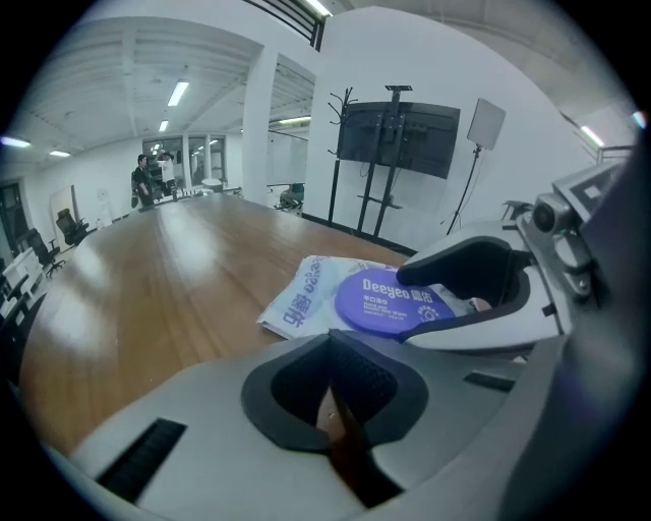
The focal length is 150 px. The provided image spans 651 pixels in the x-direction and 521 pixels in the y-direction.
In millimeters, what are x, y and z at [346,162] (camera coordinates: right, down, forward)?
(238, -1259, 1816)

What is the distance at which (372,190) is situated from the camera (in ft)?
5.764

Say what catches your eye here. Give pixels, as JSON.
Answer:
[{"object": "pack", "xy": [305, 295]}]

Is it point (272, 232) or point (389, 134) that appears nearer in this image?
point (272, 232)

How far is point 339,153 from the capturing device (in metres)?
1.415

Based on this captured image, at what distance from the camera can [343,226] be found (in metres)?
2.228

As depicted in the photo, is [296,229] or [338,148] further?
[338,148]

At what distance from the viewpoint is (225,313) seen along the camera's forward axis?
12.0cm

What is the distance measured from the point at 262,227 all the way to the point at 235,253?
10.4cm

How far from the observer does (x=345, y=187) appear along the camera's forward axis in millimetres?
1979

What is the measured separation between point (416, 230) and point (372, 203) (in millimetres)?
646

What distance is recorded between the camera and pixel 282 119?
3591 mm

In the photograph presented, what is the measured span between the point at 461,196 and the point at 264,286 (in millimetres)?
2045

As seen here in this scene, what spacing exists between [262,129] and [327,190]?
46.13 inches

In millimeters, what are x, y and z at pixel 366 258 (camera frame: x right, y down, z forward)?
(59, 1, 230)

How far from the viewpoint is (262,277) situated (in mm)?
169

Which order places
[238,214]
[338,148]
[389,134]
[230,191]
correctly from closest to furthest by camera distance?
[238,214], [389,134], [338,148], [230,191]

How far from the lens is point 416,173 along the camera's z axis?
1.467 meters
